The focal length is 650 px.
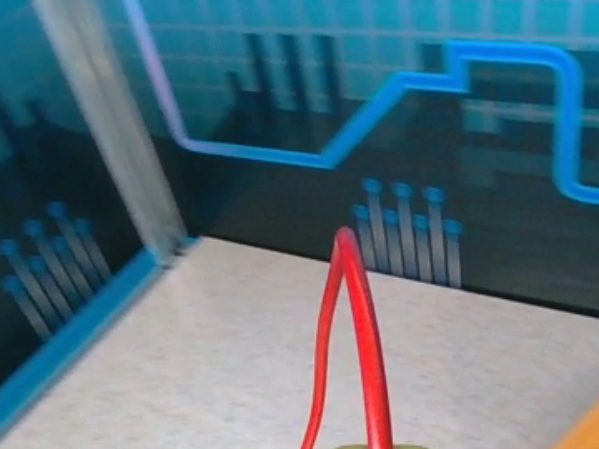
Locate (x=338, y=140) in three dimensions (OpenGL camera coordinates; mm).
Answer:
(43, 90, -706)

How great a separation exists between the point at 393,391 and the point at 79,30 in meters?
0.536

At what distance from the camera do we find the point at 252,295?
0.807 meters

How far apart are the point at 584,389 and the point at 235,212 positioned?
0.482 metres

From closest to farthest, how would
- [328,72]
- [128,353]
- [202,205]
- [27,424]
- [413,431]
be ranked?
[413,431]
[328,72]
[27,424]
[128,353]
[202,205]

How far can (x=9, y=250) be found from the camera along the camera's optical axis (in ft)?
2.524

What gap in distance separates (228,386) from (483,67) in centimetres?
41.1

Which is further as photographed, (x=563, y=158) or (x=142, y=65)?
(x=142, y=65)

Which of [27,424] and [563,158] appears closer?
[563,158]

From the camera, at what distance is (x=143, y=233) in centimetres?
93.5

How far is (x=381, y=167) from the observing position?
0.697 m

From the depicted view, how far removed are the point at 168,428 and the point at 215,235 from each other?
0.314 meters

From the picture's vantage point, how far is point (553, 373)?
0.613 meters

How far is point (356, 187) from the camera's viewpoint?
0.733 metres

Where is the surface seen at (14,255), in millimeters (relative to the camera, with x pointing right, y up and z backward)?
(-319, -35, -774)

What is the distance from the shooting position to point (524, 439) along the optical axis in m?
0.563

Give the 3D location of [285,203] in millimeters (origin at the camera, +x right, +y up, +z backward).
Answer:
(-15, 25, -808)

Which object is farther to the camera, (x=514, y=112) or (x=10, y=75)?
(x=10, y=75)

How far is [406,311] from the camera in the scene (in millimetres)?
725

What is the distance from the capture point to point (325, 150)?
72.5 cm

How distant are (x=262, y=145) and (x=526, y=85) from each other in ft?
1.061

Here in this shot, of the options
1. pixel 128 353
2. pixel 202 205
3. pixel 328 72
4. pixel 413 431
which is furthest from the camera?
pixel 202 205

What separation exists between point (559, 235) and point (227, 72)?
0.396 meters
